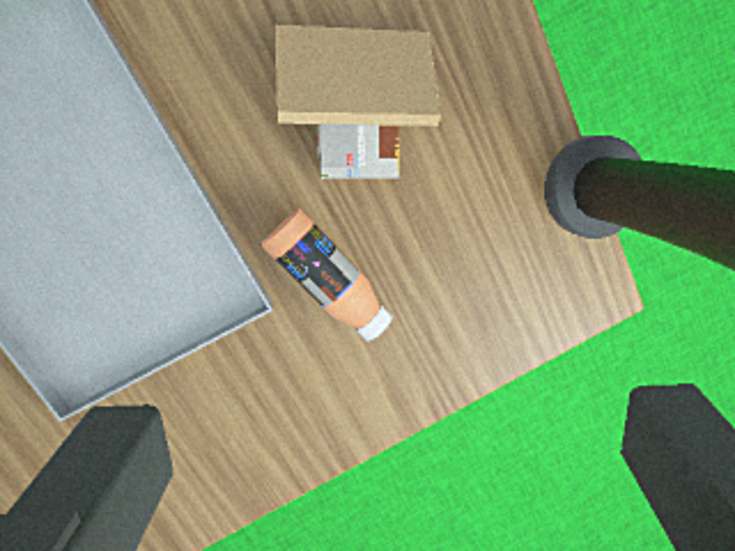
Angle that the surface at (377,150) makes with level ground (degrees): 0
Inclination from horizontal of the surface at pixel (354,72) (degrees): 35
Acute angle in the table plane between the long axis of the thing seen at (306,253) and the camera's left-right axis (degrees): 48
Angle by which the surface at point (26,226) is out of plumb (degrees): 90
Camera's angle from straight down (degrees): 14
